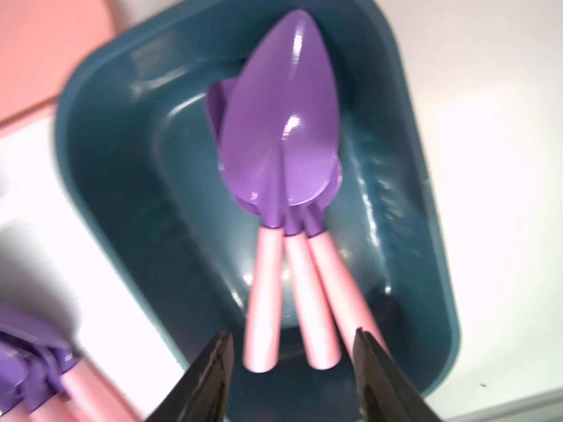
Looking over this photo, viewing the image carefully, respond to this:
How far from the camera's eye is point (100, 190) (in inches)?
5.24

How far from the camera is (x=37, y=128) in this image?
0.167 meters

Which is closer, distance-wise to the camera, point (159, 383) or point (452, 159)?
point (452, 159)

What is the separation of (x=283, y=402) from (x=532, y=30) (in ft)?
0.994

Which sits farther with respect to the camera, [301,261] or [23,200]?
[23,200]

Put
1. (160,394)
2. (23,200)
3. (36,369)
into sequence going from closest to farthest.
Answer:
1. (23,200)
2. (36,369)
3. (160,394)

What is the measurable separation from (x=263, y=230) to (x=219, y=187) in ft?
0.156

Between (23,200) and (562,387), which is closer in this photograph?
(23,200)

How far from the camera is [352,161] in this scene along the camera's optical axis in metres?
0.172

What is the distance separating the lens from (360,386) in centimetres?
9.0

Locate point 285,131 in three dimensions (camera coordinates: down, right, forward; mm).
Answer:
(-41, 3, 132)

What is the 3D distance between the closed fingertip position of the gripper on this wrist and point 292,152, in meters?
0.091

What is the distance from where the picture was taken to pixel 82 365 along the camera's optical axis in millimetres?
219

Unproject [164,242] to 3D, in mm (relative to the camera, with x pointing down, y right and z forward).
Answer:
(20, -80, 166)

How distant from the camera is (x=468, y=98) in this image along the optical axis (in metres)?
0.162

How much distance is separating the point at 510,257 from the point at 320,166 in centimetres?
19.9

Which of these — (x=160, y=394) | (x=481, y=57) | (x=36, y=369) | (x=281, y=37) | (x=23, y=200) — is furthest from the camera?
(x=160, y=394)

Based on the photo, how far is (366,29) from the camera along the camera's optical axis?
0.101 m

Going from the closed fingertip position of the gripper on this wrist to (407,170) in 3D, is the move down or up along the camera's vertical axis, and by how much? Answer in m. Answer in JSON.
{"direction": "up", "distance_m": 0.070}

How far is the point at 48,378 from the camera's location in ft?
0.690

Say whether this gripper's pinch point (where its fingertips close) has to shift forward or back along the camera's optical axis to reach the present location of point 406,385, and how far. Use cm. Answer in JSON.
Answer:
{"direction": "back", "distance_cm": 2.9}

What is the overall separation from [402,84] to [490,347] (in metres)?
0.272

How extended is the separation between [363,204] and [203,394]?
0.492 feet

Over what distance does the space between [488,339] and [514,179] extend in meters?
0.151

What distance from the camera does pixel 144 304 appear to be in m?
0.139

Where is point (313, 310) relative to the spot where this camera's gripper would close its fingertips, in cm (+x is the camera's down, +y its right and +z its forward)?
(1.4, 1.8, 6.6)

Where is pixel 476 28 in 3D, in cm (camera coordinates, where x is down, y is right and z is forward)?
(-11.3, 12.9, 15.0)
